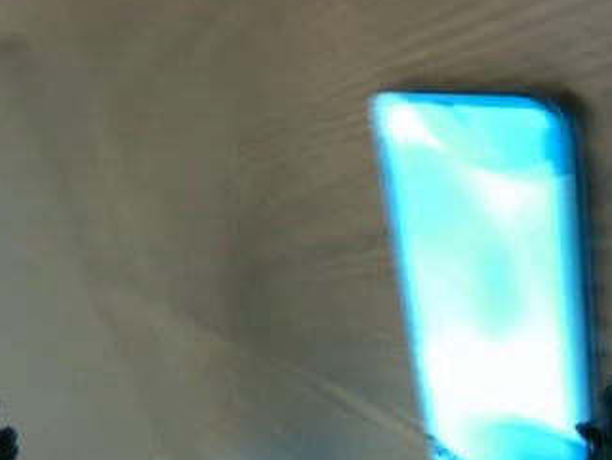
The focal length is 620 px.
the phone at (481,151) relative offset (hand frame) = Right by 47 mm, then up by 19 mm, then forward by 77 mm
